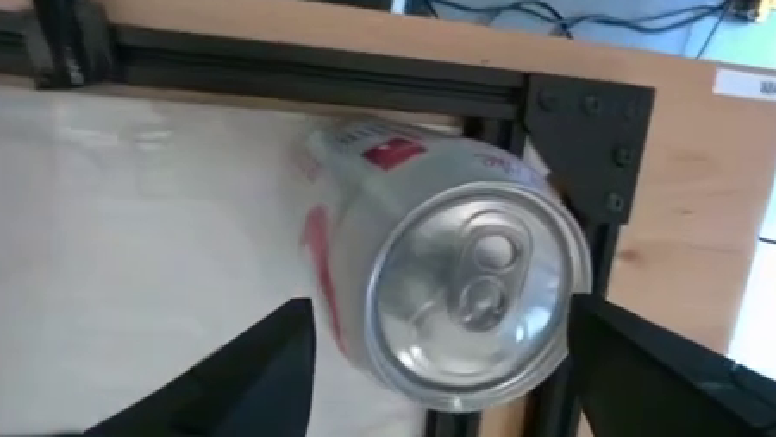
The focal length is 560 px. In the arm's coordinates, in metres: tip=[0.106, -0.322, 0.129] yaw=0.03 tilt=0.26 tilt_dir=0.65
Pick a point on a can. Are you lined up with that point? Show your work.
Can: pixel (444, 242)
Where the gripper would land: (417, 302)
Gap right in the picture ≈ 0.006 m
Gap up in the picture ≈ 0.013 m
Picture right, in the arm's axes = (cos(yaw), sin(yaw)) = (cos(0.03), sin(0.03)) = (1.000, 0.030)
Picture up, in the arm's axes = (-sin(yaw), cos(yaw)) = (-0.030, 1.000)
Move = gap right × picture right + gap up × picture up = 0.006 × (1.000, 0.030) + 0.013 × (-0.030, 1.000) = (0.006, 0.013) m
New position = tip + move = (0.106, -0.322) + (0.006, 0.013) = (0.112, -0.309) m
Length of the move = √(0.006² + 0.013²) = 0.014 m
Lined up (within 0.02 m)? 0.014 < 0.02, so yes
